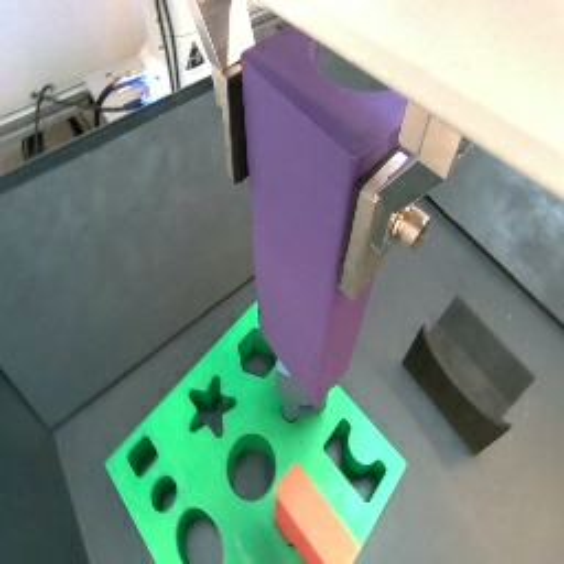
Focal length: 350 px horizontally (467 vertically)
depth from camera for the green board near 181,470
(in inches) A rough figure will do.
about 14 inches
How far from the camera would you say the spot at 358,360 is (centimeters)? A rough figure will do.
about 48 centimeters
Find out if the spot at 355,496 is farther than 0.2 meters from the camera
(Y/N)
Y
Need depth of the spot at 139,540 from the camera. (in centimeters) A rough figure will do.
about 37 centimeters
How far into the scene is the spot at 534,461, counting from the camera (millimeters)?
about 421 millimeters
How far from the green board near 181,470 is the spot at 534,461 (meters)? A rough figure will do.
about 0.42 meters
